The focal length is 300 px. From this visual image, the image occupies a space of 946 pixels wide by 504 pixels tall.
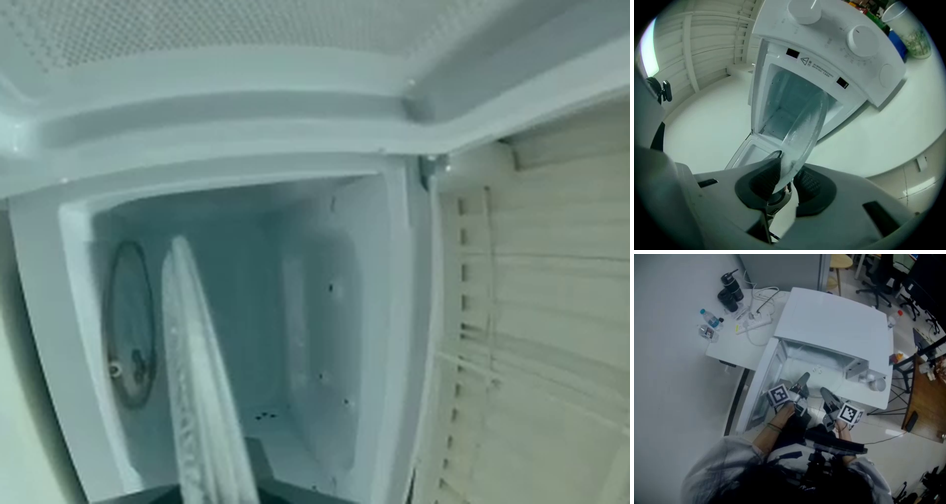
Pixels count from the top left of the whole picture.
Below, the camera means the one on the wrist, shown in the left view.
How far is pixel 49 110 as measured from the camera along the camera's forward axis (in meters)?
0.071

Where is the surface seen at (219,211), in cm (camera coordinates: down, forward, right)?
(-5.3, 37.0, -11.3)

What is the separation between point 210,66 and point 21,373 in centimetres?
17.9

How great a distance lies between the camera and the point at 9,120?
64 mm

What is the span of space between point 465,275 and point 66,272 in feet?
10.167

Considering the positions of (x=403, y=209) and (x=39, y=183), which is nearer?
(x=39, y=183)

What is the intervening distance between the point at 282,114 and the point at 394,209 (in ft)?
0.326

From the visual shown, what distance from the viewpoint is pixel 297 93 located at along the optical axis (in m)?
0.109

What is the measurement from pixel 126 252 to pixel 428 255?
254 mm

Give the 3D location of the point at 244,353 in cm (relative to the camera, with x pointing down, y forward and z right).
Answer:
(14.2, 40.8, -9.6)

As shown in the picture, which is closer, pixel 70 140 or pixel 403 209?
pixel 70 140

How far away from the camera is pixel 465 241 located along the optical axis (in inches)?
111.51

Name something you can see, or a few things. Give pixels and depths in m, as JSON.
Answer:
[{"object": "microwave", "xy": [272, 324], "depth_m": 0.421}]

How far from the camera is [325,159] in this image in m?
0.165

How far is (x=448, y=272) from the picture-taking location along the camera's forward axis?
2.972 metres

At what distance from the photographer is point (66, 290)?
0.115 m

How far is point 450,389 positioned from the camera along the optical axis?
111.78 inches
